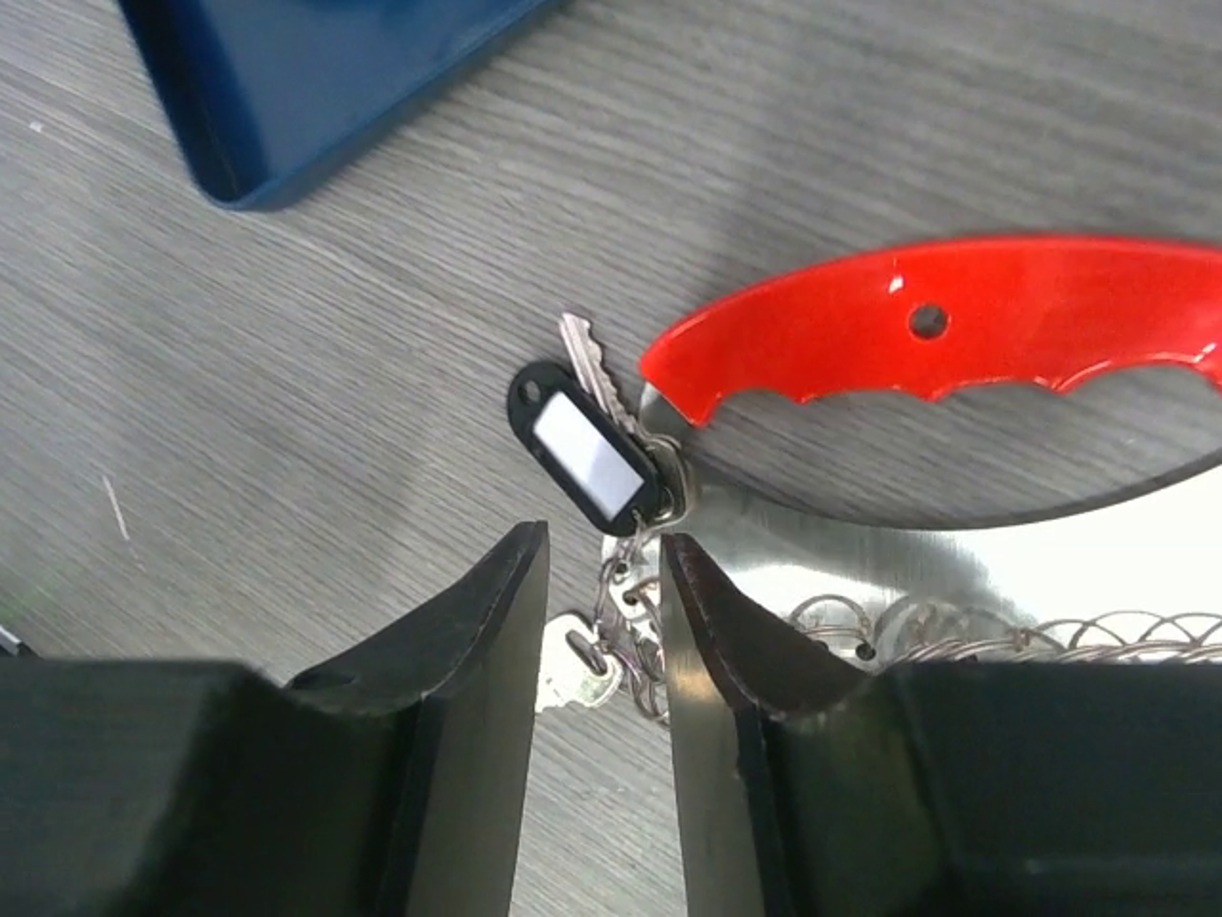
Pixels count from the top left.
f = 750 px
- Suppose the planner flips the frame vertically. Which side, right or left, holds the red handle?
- right
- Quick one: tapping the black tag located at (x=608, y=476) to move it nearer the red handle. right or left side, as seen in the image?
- left
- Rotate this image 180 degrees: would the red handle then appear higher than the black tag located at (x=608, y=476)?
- no
